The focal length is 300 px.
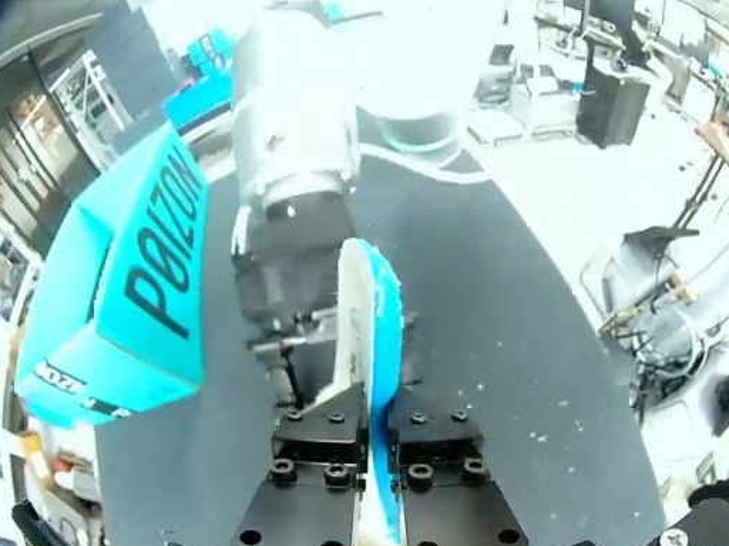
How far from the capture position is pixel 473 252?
1.024 ft

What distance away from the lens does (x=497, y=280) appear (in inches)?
11.33

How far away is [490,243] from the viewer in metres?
0.314

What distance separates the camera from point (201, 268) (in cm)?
38.7

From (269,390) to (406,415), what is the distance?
0.227m

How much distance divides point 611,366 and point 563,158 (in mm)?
1733

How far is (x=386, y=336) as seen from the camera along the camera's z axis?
0.094m

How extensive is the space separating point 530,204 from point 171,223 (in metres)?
1.437

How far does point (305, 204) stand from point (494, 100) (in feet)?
7.098

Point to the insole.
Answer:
(370, 316)

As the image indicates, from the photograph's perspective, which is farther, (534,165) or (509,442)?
(534,165)

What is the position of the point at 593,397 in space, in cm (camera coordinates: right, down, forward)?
(20.8, 11.3, 19.9)

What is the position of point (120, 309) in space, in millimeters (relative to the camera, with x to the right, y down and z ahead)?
(-215, 30, 199)

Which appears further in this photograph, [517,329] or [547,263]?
[547,263]

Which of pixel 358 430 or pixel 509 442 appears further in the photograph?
pixel 509 442

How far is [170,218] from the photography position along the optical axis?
337 millimetres

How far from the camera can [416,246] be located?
1.086 ft

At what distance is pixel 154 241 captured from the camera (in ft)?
0.942
